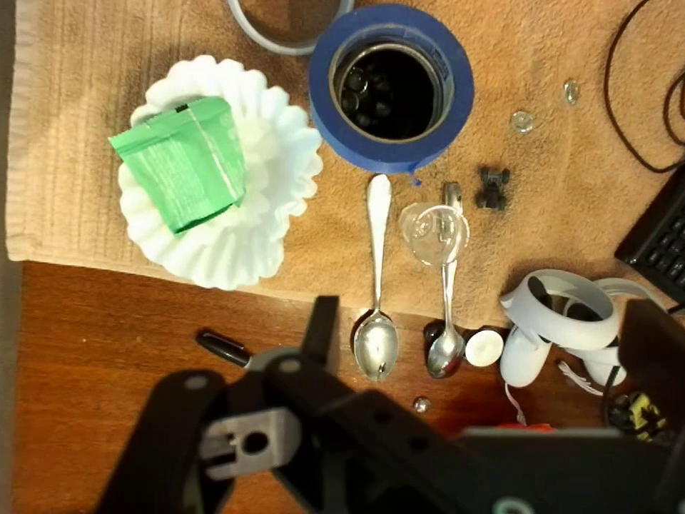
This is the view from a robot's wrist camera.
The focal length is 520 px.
How far is the towel from where the picture was taken?
(1) 20.2 cm (2) 5.8 cm (3) 37.7 cm (4) 10.8 cm
3
Measure the width of the green packet from the image.
(1) 2.4 cm (2) 4.2 cm (3) 7.6 cm (4) 13.6 cm
3
i need the depth for the silver spoon @ (377, 333)
(1) 49.9 cm (2) 25.8 cm
1
